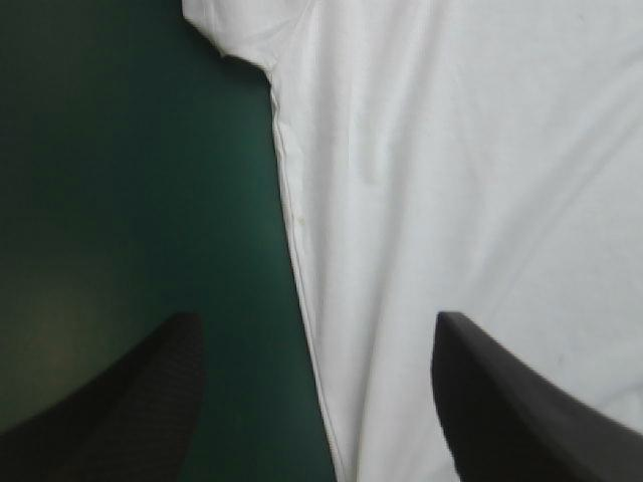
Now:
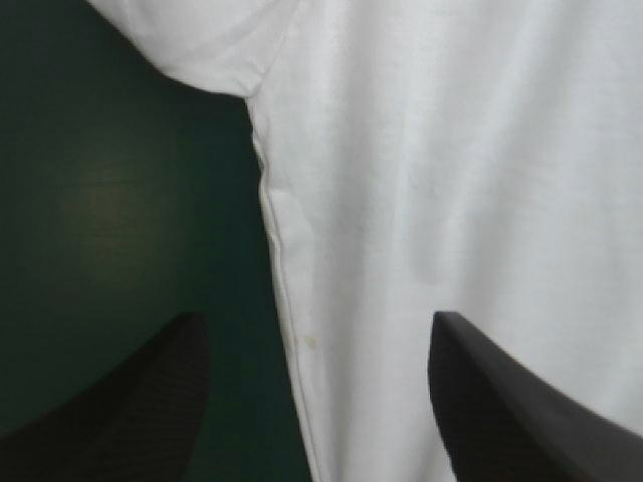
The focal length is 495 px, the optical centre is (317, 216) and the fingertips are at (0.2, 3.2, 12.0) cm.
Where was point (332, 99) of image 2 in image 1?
[312, 80]
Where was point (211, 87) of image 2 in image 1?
[252, 60]
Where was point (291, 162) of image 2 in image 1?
[291, 109]
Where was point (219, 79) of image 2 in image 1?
[257, 56]
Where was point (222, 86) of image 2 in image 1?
[257, 60]
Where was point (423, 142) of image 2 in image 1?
[362, 100]
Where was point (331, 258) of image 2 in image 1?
[312, 167]
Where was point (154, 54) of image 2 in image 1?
[224, 41]
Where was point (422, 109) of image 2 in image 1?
[360, 81]
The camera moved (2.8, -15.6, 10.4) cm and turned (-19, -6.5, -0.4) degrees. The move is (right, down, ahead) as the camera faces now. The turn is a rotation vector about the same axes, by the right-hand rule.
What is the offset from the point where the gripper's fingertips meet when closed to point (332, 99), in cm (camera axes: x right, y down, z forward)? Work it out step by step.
In image 1: (312, 80)
Lens distortion: small
Without the rotation = (312, 80) rotated by (19, 6.5, 0.4) degrees = (375, -124)
Parallax in y = -124 - 99 = -223 px
Pixels from centre = -124 - 216 = -340 px
Depth = (focal length × move down - pixels from centre × move ahead) / parallax = (495 × (-15.6) - (-340) × 10.4) / (-223) = (-7722 - (-3536)) / (-223) = -4186 / (-223) = 18.8 cm
Right of the camera = (x - centre x) × depth / focal length = (332 - 317) × 18.8 / 495 = 0.6 cm
Down from the camera = (y - centre y) × depth / focal length = (99 - 216) × 18.8 / 495 = -4.4 cm
Offset = (right, down, depth) - fingertips = (0.6, -4.4, 18.8) - (0.2, 3.2, 12.0) = (0.4, -7.6, 6.8) cm
Would the fingertips close on that exact spot? no
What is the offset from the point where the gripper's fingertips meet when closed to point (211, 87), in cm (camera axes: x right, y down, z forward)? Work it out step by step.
In image 1: (252, 60)
Lens distortion: small
Without the rotation = (252, 60) rotated by (19, 6.5, 0.4) degrees = (304, -148)
Parallax in y = -148 - 87 = -235 px
Pixels from centre = -148 - 216 = -364 px
Depth = (focal length × move down - pixels from centre × move ahead) / parallax = (495 × (-15.6) - (-364) × 10.4) / (-235) = (-7722 - (-3785.6)) / (-235) = -3936.4 / (-235) = 16.8 cm
Right of the camera = (x - centre x) × depth / focal length = (211 - 317) × 16.8 / 495 = -3.6 cm
Down from the camera = (y - centre y) × depth / focal length = (87 - 216) × 16.8 / 495 = -4.4 cm
Offset = (right, down, depth) - fingertips = (-3.6, -4.4, 16.8) - (0.2, 3.2, 12.0) = (-3.8, -7.6, 4.8) cm
Would the fingertips close on that exact spot? no
